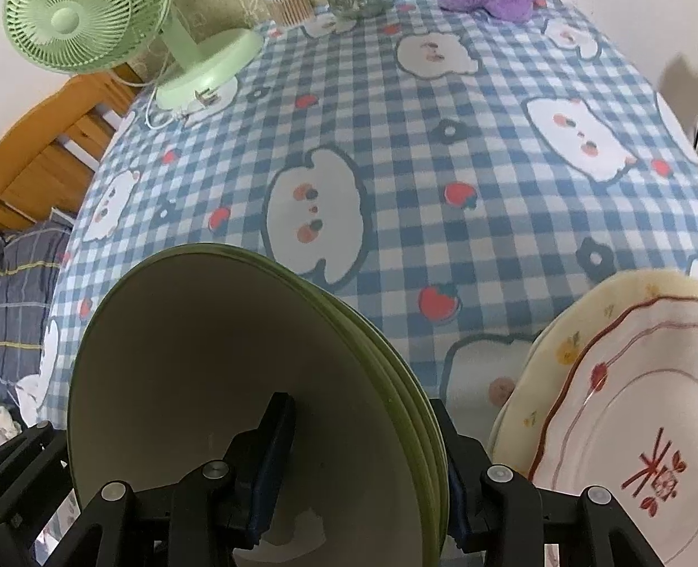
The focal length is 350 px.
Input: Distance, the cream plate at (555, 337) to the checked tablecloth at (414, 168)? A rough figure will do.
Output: Straight line: 0.16 meters.
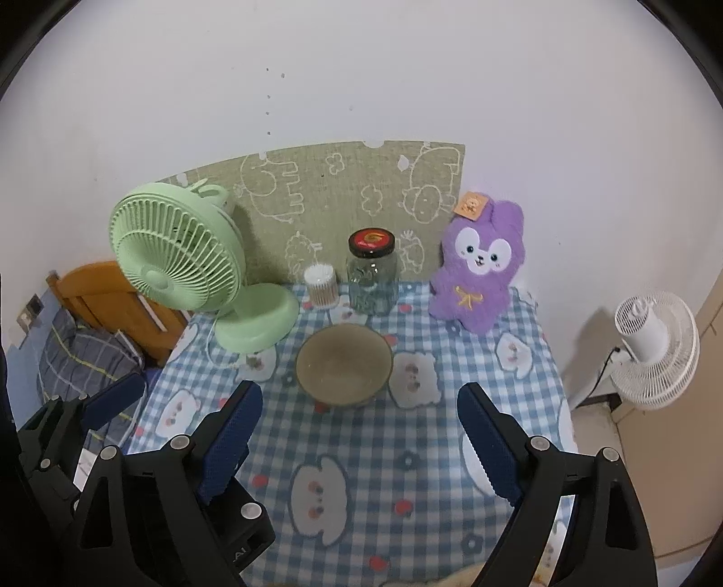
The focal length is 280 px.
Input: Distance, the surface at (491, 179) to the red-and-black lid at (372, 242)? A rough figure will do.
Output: Straight line: 0.23 meters.
